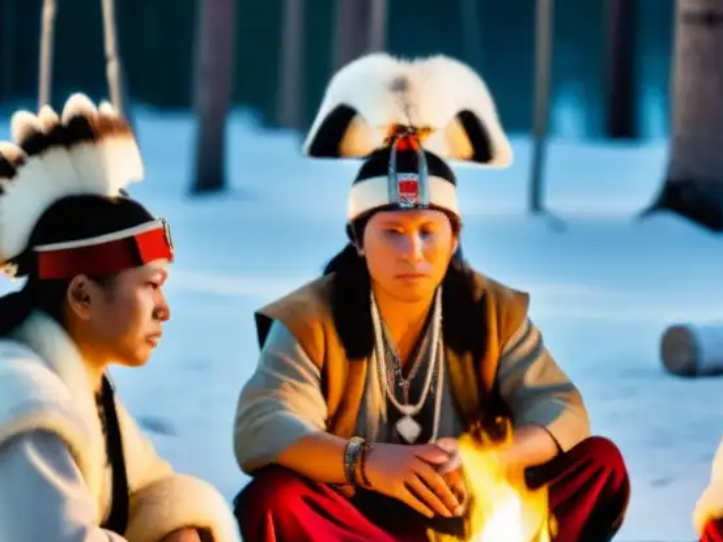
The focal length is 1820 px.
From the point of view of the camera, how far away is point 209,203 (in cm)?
1558

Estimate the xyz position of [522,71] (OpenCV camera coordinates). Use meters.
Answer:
(2.67, -3.32, 30.28)

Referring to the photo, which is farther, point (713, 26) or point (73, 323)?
point (713, 26)

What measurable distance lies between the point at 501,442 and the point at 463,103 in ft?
3.20

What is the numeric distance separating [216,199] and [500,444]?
1082 centimetres

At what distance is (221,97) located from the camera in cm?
1570

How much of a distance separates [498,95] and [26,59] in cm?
925

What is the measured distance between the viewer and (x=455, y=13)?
2894 centimetres

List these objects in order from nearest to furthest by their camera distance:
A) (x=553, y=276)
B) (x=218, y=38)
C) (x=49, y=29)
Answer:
(x=49, y=29), (x=553, y=276), (x=218, y=38)

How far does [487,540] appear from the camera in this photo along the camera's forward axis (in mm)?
4334

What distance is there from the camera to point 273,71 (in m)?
28.2

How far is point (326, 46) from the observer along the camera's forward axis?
92.3 feet

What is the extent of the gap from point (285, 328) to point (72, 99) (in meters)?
1.23

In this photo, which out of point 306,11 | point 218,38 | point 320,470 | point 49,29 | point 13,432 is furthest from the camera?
point 306,11

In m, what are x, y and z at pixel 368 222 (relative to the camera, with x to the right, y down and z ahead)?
(0.02, -0.14, 5.18)

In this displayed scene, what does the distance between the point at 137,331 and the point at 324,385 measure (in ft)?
3.62

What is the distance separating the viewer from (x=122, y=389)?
894 centimetres

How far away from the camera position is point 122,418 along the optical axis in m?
4.45

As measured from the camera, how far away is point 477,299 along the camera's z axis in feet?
17.5

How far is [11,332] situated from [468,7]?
2222cm

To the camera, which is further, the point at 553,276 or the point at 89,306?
the point at 553,276

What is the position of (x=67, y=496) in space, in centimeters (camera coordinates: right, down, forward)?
(-63, 49, 396)

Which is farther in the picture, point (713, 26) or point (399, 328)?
point (713, 26)
